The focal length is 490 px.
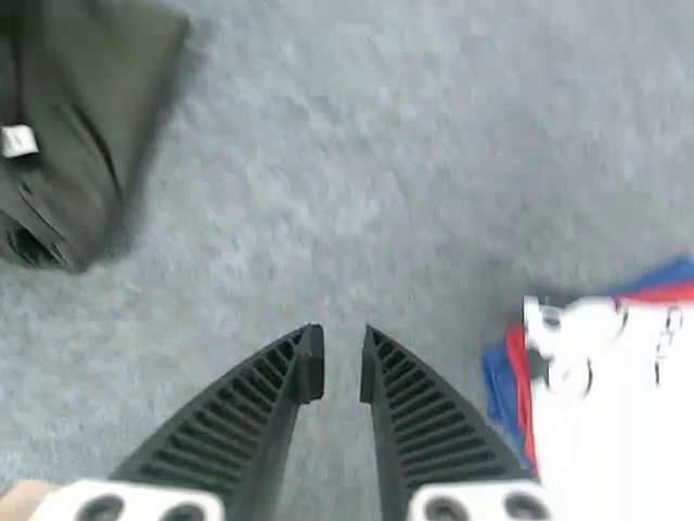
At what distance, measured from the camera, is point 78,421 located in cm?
26.6

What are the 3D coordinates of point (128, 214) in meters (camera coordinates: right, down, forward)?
(-0.127, -0.026, 0.272)

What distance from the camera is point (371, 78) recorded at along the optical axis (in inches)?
11.83

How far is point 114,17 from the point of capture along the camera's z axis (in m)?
0.249

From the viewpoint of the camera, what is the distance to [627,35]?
13.25 inches

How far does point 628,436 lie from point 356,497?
158 millimetres

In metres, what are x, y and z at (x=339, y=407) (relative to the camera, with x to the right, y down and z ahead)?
(-0.010, 0.088, 0.294)

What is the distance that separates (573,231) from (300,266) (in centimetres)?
18.3

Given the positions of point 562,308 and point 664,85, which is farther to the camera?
point 664,85

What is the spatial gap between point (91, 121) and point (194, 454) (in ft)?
0.742

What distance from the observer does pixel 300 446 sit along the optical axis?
28.7 cm

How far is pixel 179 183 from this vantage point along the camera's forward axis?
0.278 m

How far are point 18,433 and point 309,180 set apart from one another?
8.22 inches

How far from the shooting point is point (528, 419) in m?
0.285

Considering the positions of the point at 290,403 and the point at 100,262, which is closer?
the point at 290,403

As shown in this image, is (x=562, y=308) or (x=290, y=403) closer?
(x=290, y=403)

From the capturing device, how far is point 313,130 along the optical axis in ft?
0.962
